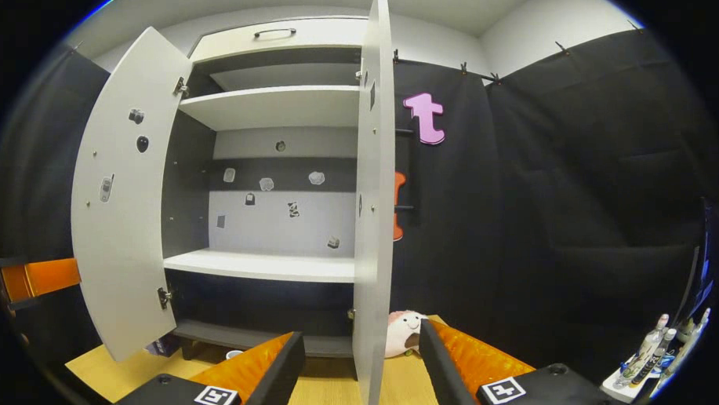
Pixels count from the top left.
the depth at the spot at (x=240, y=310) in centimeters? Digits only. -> 65.8
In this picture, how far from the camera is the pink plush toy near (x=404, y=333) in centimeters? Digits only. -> 65.0
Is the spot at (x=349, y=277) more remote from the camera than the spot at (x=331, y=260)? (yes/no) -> no
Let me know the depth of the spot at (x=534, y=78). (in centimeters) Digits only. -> 85.8
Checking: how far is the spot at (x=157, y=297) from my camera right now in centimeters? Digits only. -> 39.4
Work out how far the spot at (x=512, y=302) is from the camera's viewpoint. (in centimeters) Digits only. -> 92.3
